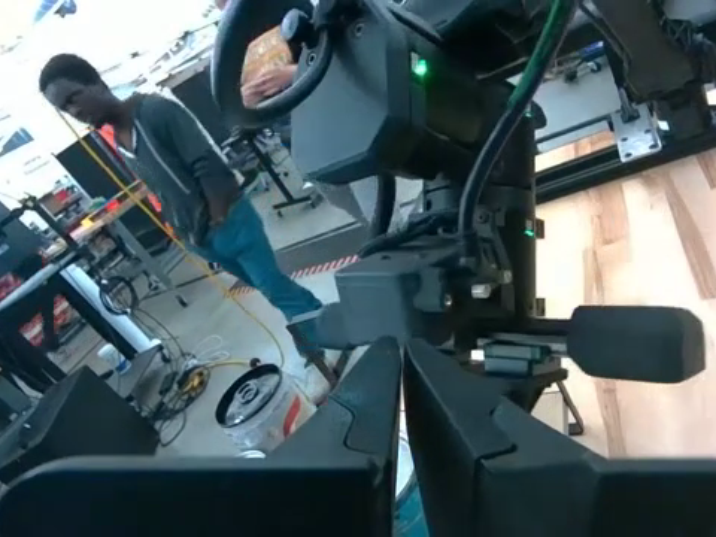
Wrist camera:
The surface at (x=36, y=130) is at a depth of 4.53 m.
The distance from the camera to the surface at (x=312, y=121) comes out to 0.20 m.
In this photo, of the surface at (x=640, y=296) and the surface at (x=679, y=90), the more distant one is the surface at (x=679, y=90).
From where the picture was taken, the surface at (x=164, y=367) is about 3.33 m away.
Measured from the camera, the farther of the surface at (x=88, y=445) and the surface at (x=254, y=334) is the surface at (x=254, y=334).
